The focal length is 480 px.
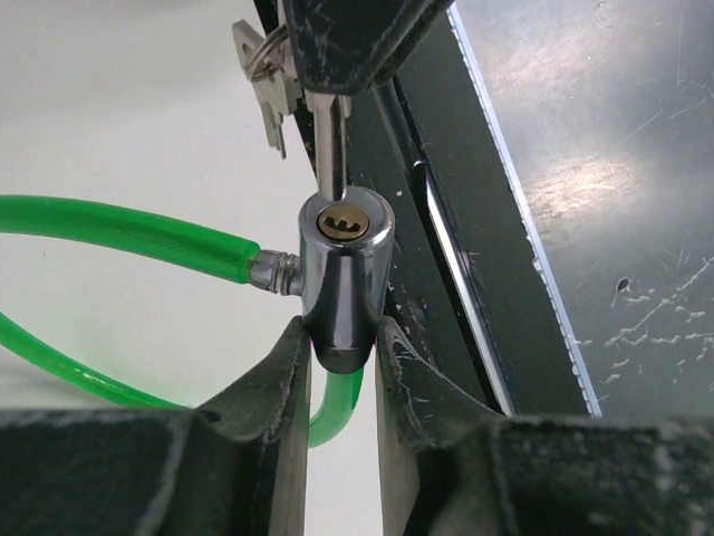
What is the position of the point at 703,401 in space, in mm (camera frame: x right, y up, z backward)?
(293, -113, -403)

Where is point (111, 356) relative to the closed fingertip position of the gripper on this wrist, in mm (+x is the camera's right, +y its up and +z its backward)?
(-152, -38, -150)

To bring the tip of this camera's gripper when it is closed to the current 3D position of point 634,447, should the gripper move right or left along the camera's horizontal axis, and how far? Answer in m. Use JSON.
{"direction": "right", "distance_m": 0.023}

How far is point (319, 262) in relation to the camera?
10.6cm

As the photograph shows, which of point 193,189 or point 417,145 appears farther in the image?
point 417,145

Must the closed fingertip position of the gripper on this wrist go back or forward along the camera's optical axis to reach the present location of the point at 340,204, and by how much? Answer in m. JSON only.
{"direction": "back", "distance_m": 0.042}

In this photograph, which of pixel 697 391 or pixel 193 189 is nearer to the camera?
pixel 193 189

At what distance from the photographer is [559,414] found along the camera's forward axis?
0.367 meters

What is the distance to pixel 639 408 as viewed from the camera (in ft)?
1.268

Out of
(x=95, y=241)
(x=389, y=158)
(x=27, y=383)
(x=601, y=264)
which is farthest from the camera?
(x=601, y=264)

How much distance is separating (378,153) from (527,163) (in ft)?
0.395

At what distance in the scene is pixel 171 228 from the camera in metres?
0.119

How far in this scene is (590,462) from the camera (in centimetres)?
3.3

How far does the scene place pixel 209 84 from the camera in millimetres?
324

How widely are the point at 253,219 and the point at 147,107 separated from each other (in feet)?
0.328

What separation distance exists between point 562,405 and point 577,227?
140 millimetres

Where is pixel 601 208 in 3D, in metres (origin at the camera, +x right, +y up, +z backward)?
(0.199, 0.048, -0.389)

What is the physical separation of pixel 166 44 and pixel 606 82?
34.4 cm

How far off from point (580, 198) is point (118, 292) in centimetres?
34.8

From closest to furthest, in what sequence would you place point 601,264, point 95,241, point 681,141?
point 95,241 < point 601,264 < point 681,141

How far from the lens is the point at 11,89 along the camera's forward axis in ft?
0.967

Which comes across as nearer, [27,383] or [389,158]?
[27,383]

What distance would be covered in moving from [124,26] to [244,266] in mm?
279

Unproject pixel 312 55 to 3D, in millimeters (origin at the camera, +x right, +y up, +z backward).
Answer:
(-7, 36, -81)

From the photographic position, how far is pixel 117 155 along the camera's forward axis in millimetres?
307

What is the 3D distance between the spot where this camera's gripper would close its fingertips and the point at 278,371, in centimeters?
5.2

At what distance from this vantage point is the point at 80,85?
30.5cm
